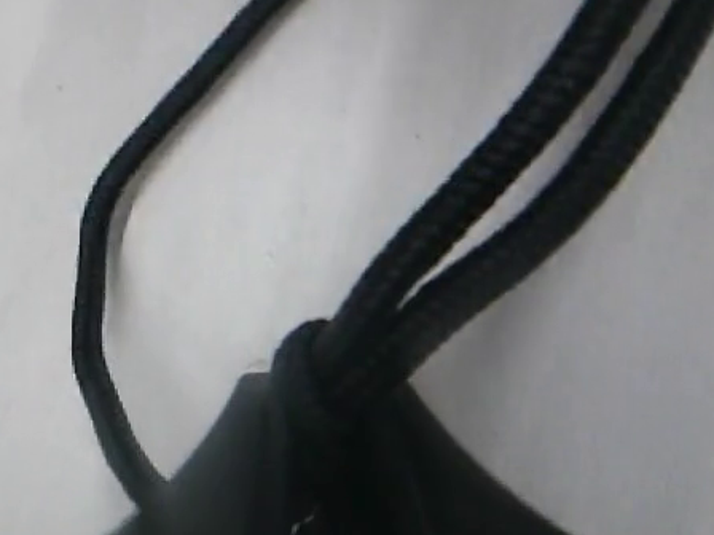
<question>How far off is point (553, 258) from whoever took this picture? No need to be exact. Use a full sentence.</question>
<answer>Point (553, 258) is at a depth of 21 cm.</answer>
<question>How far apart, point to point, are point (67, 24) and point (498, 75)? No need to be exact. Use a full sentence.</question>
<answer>The 3D distance between point (67, 24) and point (498, 75) comes to 13 cm.</answer>
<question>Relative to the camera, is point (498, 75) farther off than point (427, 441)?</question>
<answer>Yes.</answer>
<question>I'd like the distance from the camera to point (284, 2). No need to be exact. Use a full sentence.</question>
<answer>The camera sees point (284, 2) at a depth of 23 cm.</answer>
